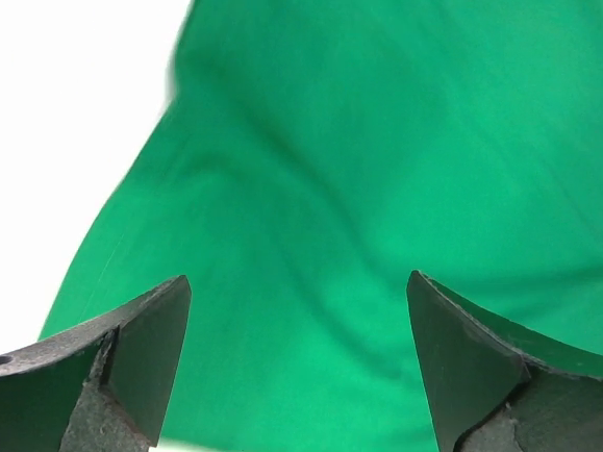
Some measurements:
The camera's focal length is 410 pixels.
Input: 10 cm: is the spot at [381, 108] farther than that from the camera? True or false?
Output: true
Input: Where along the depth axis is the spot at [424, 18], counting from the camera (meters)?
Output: about 0.225 m
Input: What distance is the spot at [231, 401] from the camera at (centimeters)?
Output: about 26.2 cm
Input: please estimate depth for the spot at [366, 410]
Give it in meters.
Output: about 0.309 m
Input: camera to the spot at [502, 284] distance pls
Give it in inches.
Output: about 12.5 in
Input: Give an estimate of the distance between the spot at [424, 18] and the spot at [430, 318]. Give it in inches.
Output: about 7.0 in
